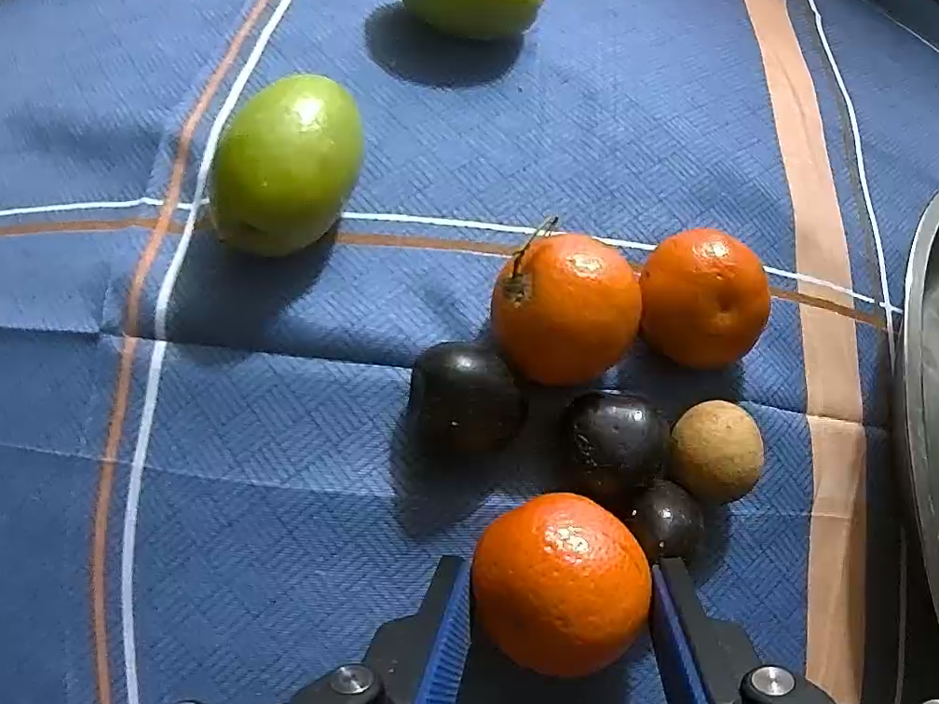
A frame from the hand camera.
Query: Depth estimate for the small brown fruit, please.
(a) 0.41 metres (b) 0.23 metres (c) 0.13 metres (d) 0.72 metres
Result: (c)
